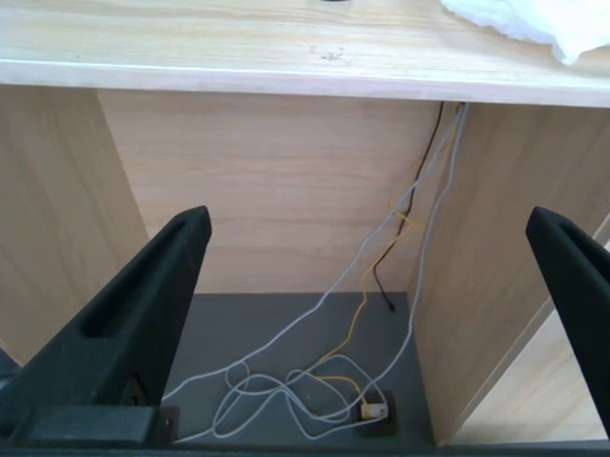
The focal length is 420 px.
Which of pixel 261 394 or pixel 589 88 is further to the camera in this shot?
pixel 261 394

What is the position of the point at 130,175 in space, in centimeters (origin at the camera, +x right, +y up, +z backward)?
(-39.3, 11.9, -100.2)

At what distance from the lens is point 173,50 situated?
34.6 cm

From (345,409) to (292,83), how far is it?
963mm

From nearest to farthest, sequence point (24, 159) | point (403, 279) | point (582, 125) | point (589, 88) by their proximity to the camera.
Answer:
point (589, 88), point (582, 125), point (24, 159), point (403, 279)

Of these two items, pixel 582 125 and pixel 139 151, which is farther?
pixel 139 151

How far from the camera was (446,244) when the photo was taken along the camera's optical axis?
37.54 inches

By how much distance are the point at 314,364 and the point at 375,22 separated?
95.2cm

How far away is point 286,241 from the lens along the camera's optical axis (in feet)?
3.799

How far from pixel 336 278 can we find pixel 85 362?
1.203 metres

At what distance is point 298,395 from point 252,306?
0.301 m

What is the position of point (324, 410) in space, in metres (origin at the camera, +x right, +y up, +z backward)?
(0.053, -0.473, -1.089)

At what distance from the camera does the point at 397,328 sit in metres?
1.231

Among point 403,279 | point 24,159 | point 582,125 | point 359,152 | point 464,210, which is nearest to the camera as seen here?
point 582,125

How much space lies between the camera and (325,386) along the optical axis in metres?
1.128

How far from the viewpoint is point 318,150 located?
94.8 centimetres

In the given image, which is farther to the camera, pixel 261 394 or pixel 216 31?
pixel 261 394

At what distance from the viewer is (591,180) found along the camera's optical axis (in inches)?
19.08

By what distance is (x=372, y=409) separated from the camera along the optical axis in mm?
1076

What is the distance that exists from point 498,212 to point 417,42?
438mm

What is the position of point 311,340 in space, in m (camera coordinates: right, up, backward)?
(0.023, -0.323, -1.212)

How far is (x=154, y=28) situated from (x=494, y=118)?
58.2cm

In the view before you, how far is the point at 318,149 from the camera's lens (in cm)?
94.6
